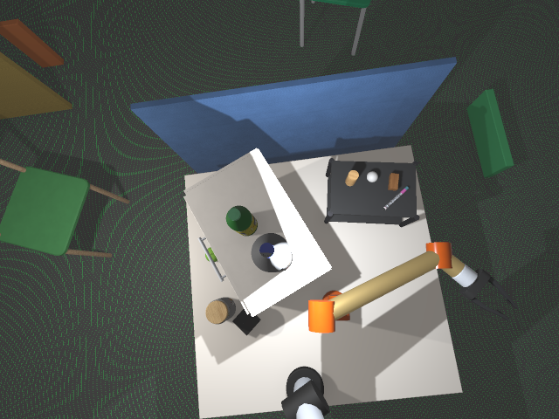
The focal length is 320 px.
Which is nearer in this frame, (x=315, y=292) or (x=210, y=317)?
(x=210, y=317)

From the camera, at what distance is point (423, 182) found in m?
2.144

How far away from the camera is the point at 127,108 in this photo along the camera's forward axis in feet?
7.861

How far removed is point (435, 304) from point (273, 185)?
0.820 meters

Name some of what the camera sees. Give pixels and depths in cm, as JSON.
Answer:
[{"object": "jar", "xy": [220, 310], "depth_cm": 118.7}, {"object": "bottle", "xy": [272, 253], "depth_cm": 65.1}, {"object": "box", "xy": [245, 321], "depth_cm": 128.5}]

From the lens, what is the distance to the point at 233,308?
4.185 ft

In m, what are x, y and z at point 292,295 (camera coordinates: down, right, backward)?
(0.350, 0.051, -1.319)

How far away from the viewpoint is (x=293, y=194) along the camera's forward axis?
4.592 feet

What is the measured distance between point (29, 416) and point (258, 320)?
1.867 m

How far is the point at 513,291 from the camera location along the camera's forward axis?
77.94 inches

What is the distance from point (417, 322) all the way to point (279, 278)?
2.199ft

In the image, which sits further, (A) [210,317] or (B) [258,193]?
(A) [210,317]

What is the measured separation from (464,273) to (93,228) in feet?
7.319

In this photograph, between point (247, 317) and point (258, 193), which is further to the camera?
point (247, 317)

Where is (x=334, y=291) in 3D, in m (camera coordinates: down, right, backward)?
(0.322, 0.219, -1.280)

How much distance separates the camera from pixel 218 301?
1193 mm

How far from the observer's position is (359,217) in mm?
1346

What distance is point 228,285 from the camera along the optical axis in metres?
1.344
